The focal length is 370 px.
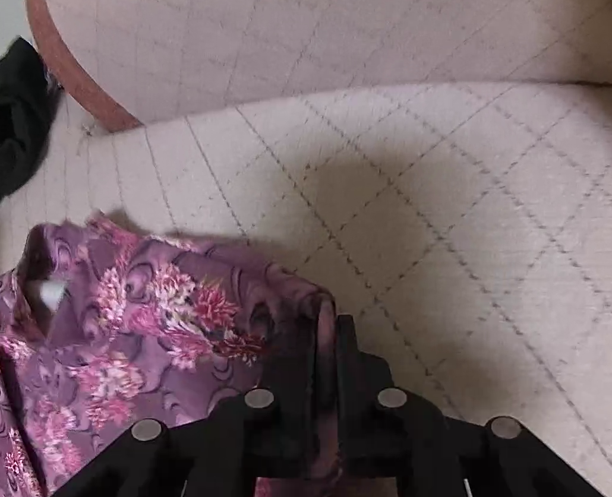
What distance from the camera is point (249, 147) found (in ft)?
0.725

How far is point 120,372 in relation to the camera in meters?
0.178

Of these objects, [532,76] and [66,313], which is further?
[66,313]

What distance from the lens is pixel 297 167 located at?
20.0cm

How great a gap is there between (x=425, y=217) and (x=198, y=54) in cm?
17.8

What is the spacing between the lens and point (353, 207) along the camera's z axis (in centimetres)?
17.9

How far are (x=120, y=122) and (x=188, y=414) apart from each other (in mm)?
270

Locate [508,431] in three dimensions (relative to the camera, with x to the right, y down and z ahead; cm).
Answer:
(4.4, 4.1, 6.4)

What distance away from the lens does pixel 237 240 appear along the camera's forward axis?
0.650 feet

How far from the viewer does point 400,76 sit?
192 mm

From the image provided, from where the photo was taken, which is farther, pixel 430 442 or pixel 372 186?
pixel 372 186

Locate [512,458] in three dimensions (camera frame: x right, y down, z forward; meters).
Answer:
(0.041, 0.044, 0.057)

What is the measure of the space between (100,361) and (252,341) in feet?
0.368

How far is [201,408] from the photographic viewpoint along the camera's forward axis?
0.468 feet

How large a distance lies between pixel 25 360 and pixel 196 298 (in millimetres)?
191

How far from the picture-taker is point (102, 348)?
0.605ft

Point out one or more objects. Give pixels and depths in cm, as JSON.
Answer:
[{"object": "white label", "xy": [51, 291], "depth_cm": 20.6}]

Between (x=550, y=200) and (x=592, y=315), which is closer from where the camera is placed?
(x=592, y=315)
